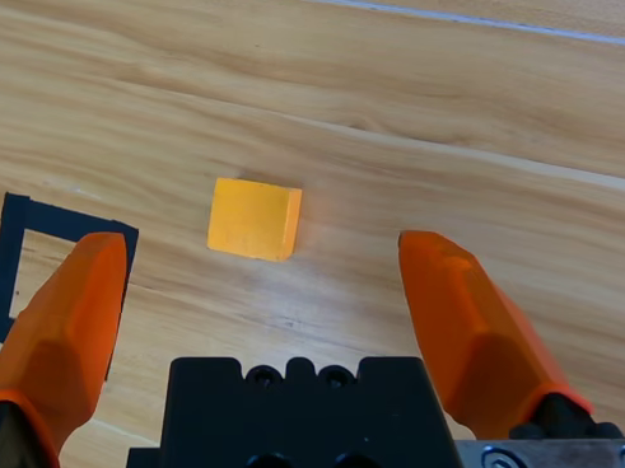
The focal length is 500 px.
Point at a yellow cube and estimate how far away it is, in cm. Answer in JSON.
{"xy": [256, 216], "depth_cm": 25.4}
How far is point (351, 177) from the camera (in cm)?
27.9
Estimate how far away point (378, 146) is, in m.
0.275
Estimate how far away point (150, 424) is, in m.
0.316
